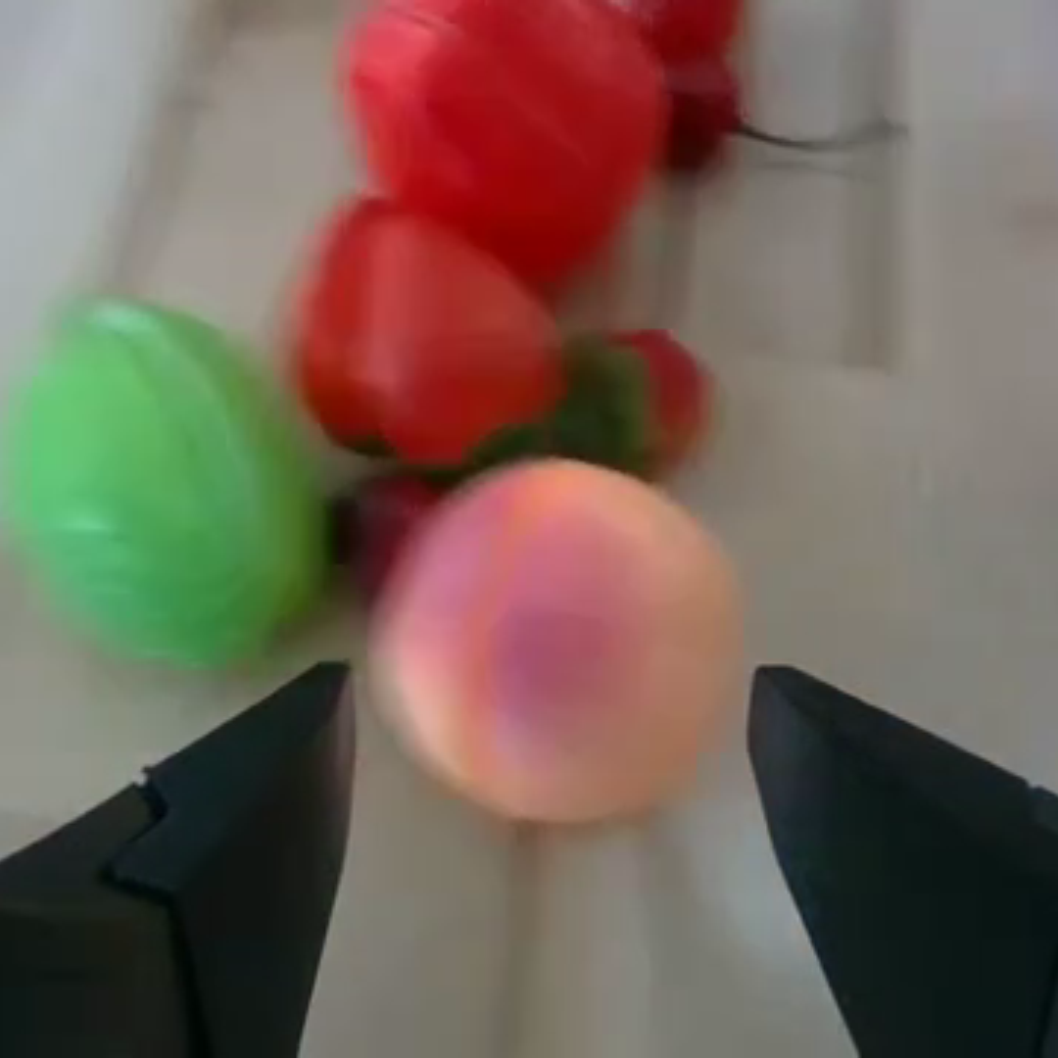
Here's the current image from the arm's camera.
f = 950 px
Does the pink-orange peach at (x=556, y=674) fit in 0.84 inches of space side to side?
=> no
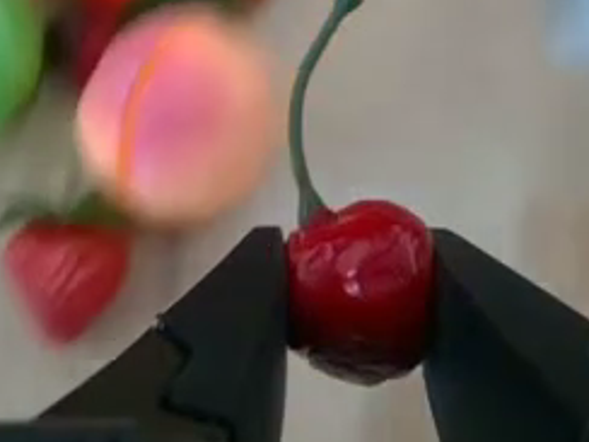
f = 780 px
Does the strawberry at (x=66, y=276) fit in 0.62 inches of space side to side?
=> no
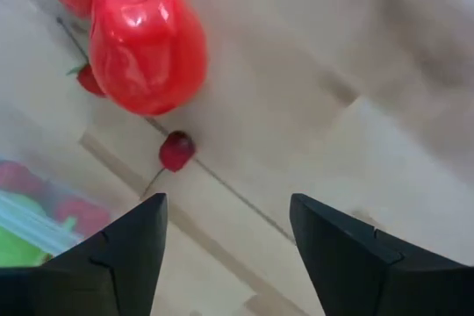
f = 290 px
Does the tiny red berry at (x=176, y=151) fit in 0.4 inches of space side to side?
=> no
